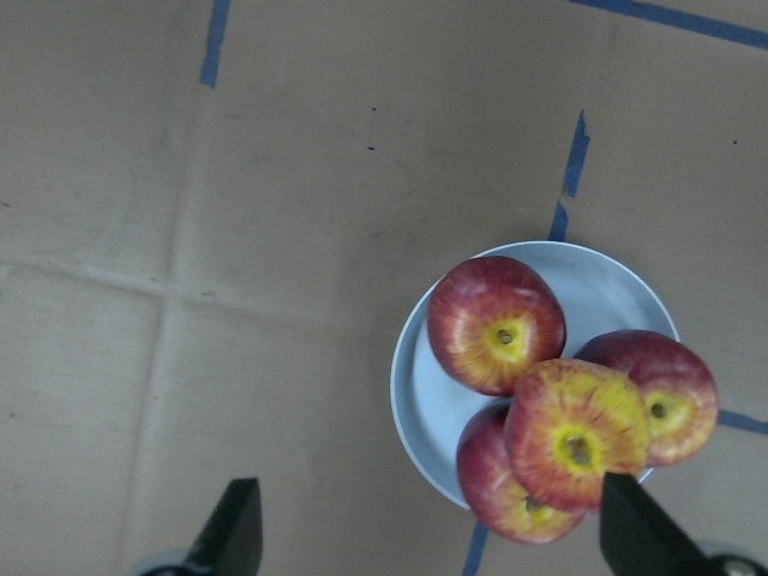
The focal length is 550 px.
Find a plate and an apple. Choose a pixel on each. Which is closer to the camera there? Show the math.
Plate: pixel (604, 299), depth ≈ 35.5 cm
Apple: pixel (495, 317), depth ≈ 29.0 cm
Compare the depths: 29.0 < 35.5
Answer: apple
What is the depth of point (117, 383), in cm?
36.9
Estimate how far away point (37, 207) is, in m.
0.356
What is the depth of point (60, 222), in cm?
35.7
